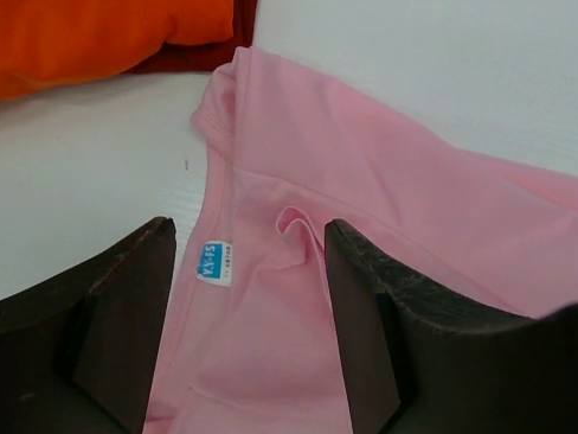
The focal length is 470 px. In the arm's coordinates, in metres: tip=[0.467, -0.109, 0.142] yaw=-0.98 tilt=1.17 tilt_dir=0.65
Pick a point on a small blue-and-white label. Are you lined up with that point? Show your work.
Small blue-and-white label: at (216, 265)
Where the gripper would land if lowered vertically: (285, 261)
Error right in the picture ≈ -0.042 m
Error up in the picture ≈ -0.001 m
Picture right, in the arm's axes = (cos(yaw), sin(yaw)) = (cos(-0.98), sin(-0.98)) = (0.557, -0.830)
Picture up, in the arm's axes = (-sin(yaw), cos(yaw)) = (0.830, 0.557)
Move = error right × picture right + error up × picture up = -0.042 × (0.557, -0.830) + (-0.001) × (0.830, 0.557) = (-0.024, 0.034) m
New position = tip + move = (0.467, -0.109) + (-0.024, 0.034) = (0.443, -0.075) m
Distance to move = √((-0.024)² + 0.034²) = 0.042 m
Lined up (within 0.02 m)? 0.042 ≥ 0.02, so no
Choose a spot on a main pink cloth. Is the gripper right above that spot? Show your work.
Main pink cloth: at (531, 241)
Where the gripper would land if lowered vertically: (285, 261)
Error right in the picture ≈ 0.130 m
Error up in the picture ≈ 0.007 m
Picture right, in the arm's axes = (cos(yaw), sin(yaw)) = (cos(-0.98), sin(-0.98)) = (0.557, -0.830)
Picture up, in the arm's axes = (-sin(yaw), cos(yaw)) = (0.830, 0.557)
Move = error right × picture right + error up × picture up = 0.130 × (0.557, -0.830) + 0.007 × (0.830, 0.557) = (0.078, -0.104) m
New position = tip + move = (0.467, -0.109) + (0.078, -0.104) = (0.545, -0.213) m
Distance to move = √(0.078² + (-0.104)²) = 0.130 m
Lined up (within 0.02 m)? 0.130 ≥ 0.02, so no
